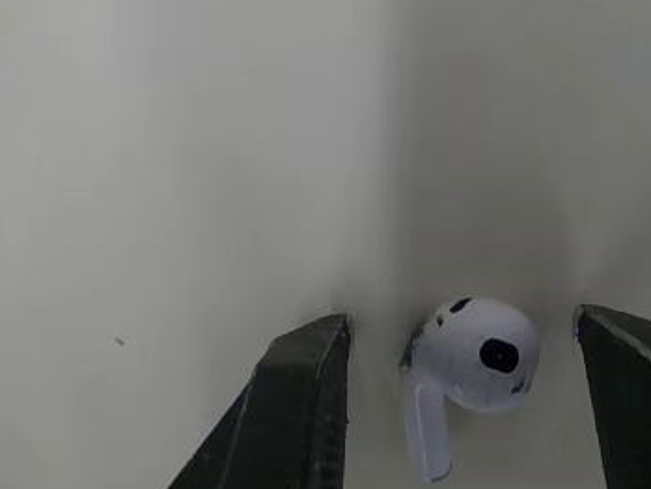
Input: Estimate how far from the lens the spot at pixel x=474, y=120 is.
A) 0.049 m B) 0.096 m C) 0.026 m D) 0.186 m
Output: B
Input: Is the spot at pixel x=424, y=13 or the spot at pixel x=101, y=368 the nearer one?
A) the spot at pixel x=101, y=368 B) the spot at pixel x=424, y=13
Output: B
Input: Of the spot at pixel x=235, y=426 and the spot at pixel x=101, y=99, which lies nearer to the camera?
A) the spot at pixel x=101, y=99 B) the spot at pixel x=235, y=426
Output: B
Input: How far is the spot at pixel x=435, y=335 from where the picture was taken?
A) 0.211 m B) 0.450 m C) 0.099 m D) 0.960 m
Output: C
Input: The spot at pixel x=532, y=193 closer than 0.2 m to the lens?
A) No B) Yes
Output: B
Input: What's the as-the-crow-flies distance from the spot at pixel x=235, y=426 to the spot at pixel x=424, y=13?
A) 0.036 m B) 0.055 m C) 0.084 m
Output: B
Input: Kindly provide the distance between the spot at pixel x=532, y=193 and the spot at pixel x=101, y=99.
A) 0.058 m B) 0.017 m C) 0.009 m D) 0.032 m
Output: A
